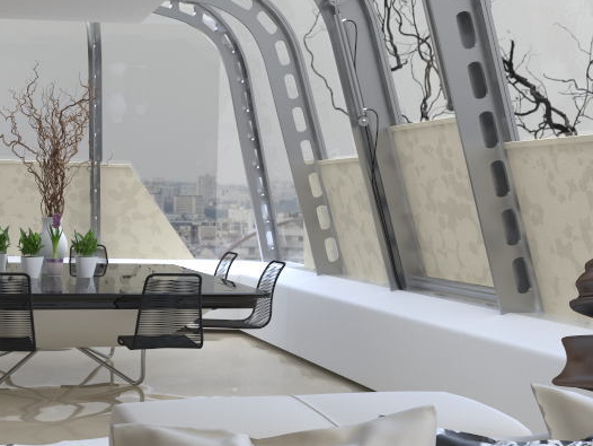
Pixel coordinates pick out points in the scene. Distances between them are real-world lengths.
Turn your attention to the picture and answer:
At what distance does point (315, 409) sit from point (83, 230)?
332 inches

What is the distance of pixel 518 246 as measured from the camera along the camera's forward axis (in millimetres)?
5977

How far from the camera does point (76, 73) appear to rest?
396 inches

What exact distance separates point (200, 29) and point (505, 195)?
4.50 metres

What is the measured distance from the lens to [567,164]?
5.36 meters

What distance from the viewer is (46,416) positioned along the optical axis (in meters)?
6.11

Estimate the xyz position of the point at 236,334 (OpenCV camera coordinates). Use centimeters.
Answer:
(-62, 114, 1022)

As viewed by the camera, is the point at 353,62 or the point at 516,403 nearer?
the point at 516,403

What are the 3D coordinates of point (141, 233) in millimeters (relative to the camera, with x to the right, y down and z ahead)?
(-1645, 108, 10560)

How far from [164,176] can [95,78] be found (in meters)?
1.25

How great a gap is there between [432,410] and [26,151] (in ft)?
29.5

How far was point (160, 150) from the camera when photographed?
1038 centimetres

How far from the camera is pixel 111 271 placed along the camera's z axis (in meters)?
8.08

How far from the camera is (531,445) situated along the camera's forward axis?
76.9 inches

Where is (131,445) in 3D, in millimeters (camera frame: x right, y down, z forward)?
(-301, 404, 1812)

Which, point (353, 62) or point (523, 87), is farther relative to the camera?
point (353, 62)

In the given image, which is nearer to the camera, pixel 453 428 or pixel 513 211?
pixel 453 428

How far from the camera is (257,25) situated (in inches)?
339

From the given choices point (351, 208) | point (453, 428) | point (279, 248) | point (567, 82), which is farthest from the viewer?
point (279, 248)

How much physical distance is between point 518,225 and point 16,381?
12.4 ft

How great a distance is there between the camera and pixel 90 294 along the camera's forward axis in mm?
6117

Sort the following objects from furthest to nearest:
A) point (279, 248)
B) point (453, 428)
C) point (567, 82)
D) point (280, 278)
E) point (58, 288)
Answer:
point (279, 248) → point (280, 278) → point (58, 288) → point (567, 82) → point (453, 428)

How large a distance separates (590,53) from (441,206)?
2.00 m
